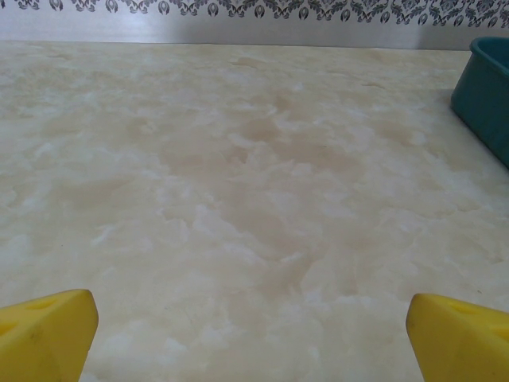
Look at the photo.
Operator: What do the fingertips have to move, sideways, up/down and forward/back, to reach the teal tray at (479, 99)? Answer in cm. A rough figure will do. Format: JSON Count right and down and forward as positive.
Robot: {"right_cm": 22, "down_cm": -2, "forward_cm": 24}
